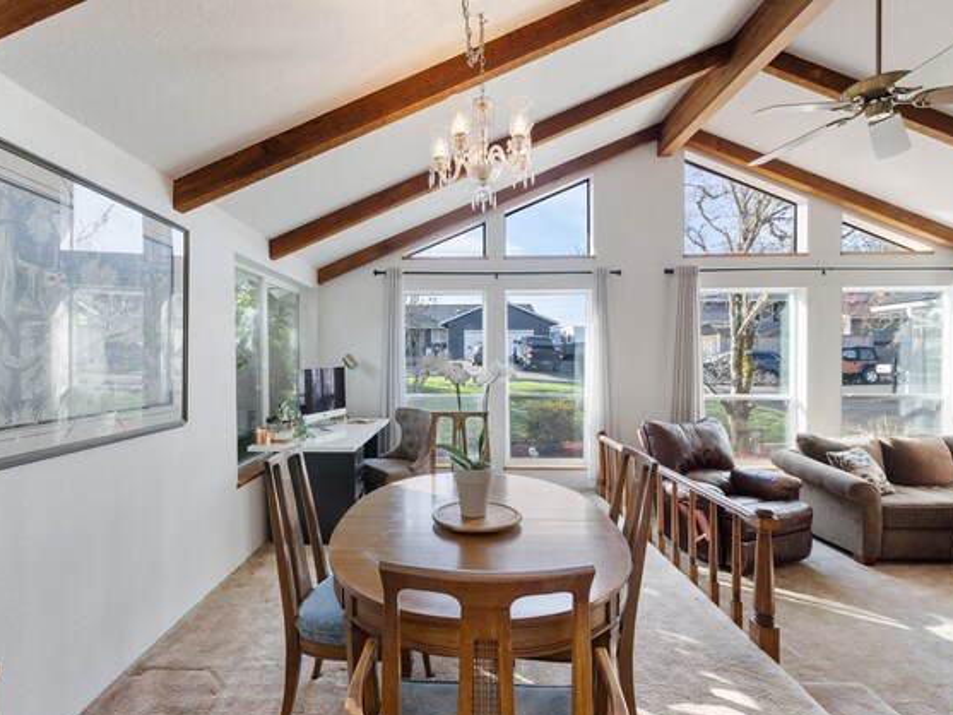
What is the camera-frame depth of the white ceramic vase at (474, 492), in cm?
185.2
